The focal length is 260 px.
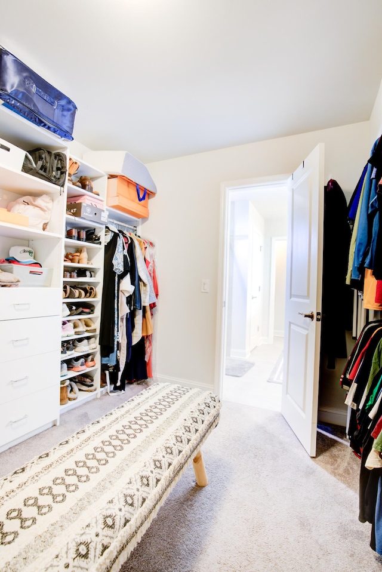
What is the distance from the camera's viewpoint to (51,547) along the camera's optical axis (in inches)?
24.2

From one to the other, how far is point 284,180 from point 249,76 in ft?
2.96

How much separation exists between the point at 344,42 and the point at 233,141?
3.63 feet

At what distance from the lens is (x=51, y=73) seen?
1.77 metres

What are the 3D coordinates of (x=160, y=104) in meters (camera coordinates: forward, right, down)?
(2.01, -0.23, -1.38)

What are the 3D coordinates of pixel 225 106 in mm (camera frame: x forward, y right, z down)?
(2006, 260, -1360)

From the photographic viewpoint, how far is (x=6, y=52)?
1464 mm

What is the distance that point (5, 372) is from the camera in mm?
1601

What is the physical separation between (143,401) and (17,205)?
5.19ft

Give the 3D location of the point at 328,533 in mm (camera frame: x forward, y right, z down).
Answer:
(1173, 610, 1097)

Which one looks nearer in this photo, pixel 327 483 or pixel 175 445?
pixel 175 445

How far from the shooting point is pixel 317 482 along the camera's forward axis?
4.91 ft

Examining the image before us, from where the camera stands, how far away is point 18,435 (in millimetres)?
1683

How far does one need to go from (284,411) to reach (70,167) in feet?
8.77

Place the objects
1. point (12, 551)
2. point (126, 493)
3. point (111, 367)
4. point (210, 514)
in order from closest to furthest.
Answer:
point (12, 551)
point (126, 493)
point (210, 514)
point (111, 367)

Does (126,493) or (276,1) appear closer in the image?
(126,493)

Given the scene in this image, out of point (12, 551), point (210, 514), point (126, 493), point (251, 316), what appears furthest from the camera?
point (251, 316)

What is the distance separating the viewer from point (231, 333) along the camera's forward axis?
13.9ft

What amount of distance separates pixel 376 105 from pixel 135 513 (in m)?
2.64

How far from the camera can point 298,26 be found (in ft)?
4.54

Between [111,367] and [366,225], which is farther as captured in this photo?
[111,367]

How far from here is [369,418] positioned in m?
1.16

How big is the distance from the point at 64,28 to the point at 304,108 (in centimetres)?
164
